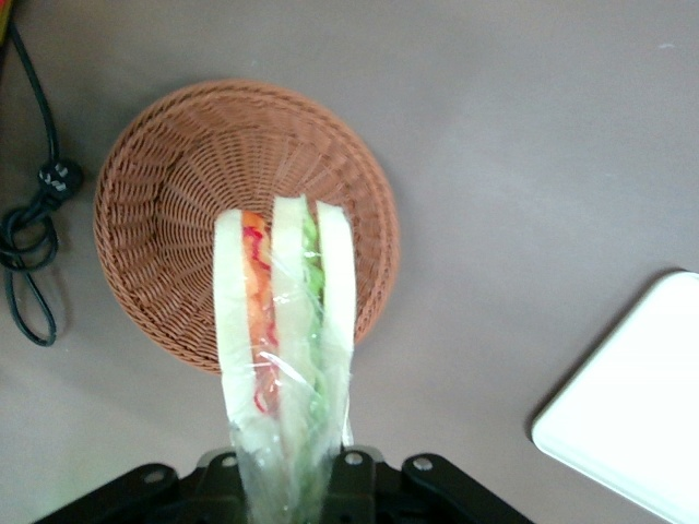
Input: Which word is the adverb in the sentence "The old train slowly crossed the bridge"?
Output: Slowly
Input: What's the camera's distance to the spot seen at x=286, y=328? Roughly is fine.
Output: 0.13 m
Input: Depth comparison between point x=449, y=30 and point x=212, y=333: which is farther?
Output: Point x=212, y=333
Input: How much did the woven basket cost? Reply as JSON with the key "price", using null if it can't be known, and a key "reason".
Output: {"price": null, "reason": "The photo doesn't show what the basket cost."}
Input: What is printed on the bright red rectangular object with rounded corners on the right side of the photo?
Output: It's white, not red, and no print is visible.
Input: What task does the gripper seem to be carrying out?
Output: Moving a wrapped sandwich to or from a basket
